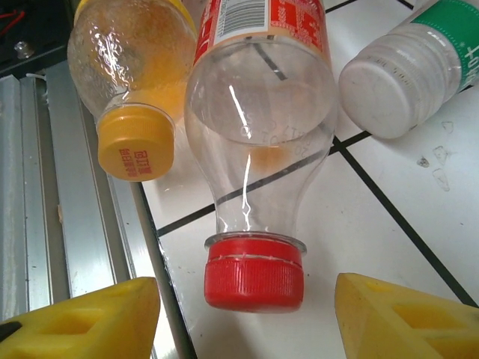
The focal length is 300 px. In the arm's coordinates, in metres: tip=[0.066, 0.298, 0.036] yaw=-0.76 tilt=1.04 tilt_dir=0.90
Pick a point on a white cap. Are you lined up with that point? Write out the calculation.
White cap: at (391, 85)
Spot straight below the gripper: (245, 291)
Error right in the image ≈ 0.059 m
Error up in the image ≈ 0.070 m
Image right, in the arm's axes = (cos(yaw), sin(yaw)) = (cos(-0.76), sin(-0.76)) = (0.725, -0.689)
Image up, in the arm's axes = (-sin(yaw), cos(yaw)) = (0.689, 0.725)
Move = error right × image right + error up × image up = 0.059 × (0.725, -0.689) + 0.070 × (0.689, 0.725) = (0.091, 0.010) m
Target = tip + move = (0.066, 0.298) + (0.091, 0.010) = (0.157, 0.308) m
Length of the move = √(0.091² + 0.010²) = 0.092 m
Lined up (within 0.02 m)? 0.092 ≥ 0.02, so no
